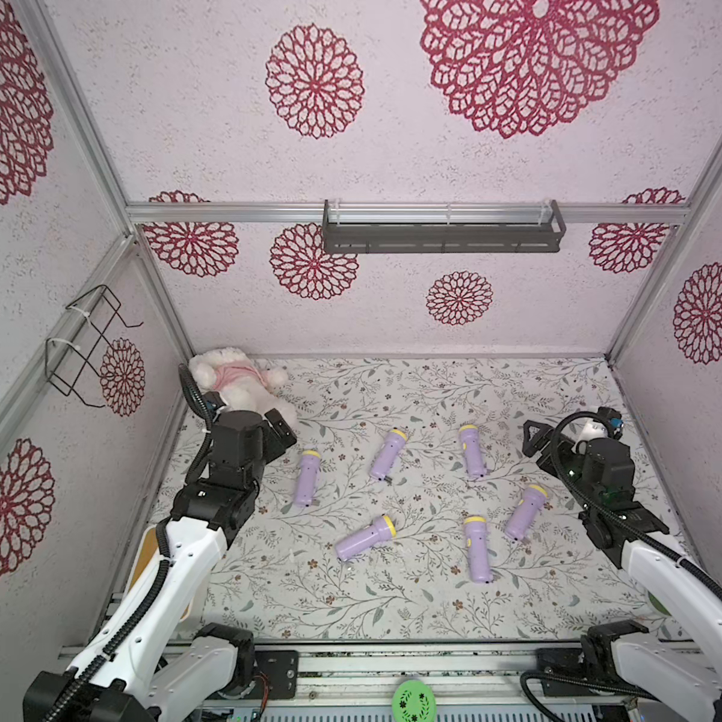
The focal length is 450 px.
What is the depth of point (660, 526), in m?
0.592
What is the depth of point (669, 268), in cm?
103.0
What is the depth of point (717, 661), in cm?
45.8
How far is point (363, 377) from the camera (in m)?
1.194
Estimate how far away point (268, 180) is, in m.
0.900
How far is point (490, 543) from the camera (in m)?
0.902
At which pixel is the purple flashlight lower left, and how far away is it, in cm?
(385, 529), 88.5 cm
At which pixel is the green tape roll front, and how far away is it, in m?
(413, 700), 0.692 m
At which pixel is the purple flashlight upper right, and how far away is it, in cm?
(469, 435), 102.6 cm
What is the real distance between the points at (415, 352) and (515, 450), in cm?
40.0
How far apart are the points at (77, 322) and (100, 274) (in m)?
0.148
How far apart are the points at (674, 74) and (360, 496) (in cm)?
96.9
